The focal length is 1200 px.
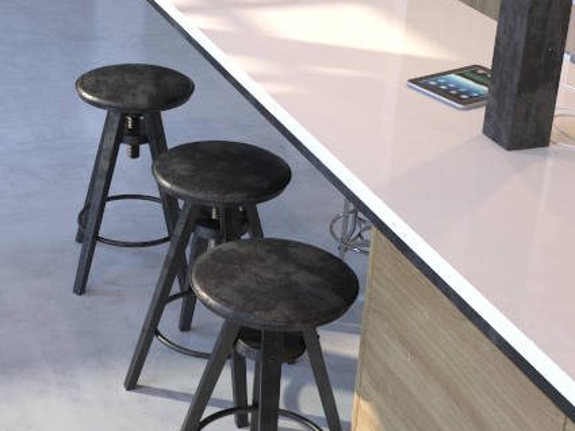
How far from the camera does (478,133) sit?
2.60 meters

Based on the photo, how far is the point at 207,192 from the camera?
9.48 feet

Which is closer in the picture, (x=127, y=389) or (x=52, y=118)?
(x=127, y=389)

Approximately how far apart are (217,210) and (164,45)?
2811 millimetres

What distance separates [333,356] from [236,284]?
100 centimetres

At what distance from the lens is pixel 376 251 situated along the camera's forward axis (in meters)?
2.33

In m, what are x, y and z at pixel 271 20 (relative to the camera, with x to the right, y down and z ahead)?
(-0.04, -0.52, 3.21)

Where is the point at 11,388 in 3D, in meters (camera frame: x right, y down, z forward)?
(-0.73, 0.46, 3.17)

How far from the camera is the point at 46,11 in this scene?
240 inches

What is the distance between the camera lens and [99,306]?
3575 mm

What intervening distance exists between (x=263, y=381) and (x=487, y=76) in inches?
36.2

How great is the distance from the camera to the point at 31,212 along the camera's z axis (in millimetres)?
4074

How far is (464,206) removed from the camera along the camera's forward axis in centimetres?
227

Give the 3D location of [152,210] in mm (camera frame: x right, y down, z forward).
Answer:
(-470, -18, 4161)

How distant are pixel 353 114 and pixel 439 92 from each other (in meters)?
0.24

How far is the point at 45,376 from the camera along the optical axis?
127 inches

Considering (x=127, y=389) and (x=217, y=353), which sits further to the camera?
(x=127, y=389)

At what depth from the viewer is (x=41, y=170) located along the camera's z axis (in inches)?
172

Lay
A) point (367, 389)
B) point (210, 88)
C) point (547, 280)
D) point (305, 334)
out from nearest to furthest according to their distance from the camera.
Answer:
point (547, 280) < point (367, 389) < point (305, 334) < point (210, 88)

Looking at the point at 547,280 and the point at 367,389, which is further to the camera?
the point at 367,389

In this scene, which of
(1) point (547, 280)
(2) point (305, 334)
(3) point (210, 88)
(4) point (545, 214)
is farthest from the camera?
(3) point (210, 88)

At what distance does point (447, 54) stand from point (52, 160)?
6.33 feet

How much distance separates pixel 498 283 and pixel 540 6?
2.14 feet
